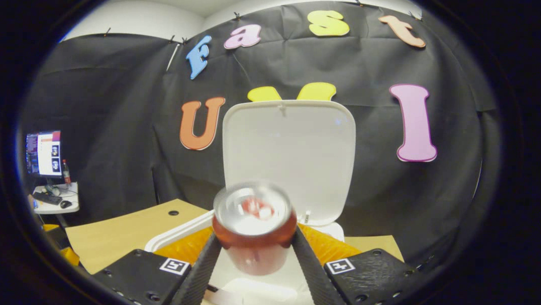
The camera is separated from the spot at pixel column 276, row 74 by 0.588 meters.
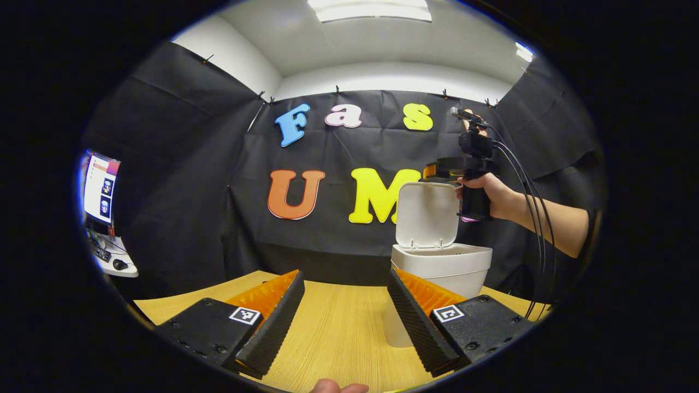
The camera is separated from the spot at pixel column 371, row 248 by 0.794 meters.
